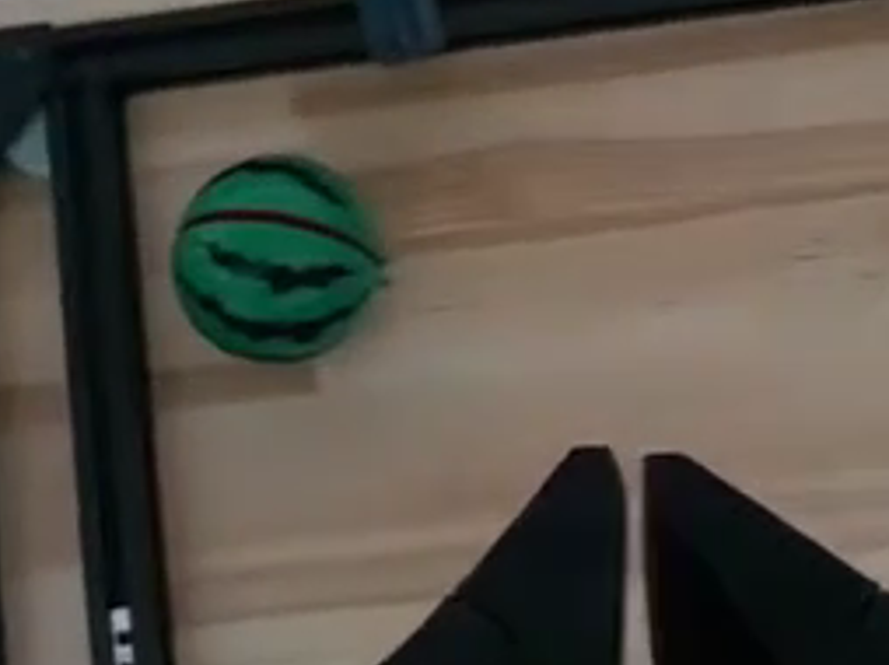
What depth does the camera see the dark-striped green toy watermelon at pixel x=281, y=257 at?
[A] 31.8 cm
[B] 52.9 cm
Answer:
A
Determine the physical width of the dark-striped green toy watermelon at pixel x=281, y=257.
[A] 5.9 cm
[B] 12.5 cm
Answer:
A
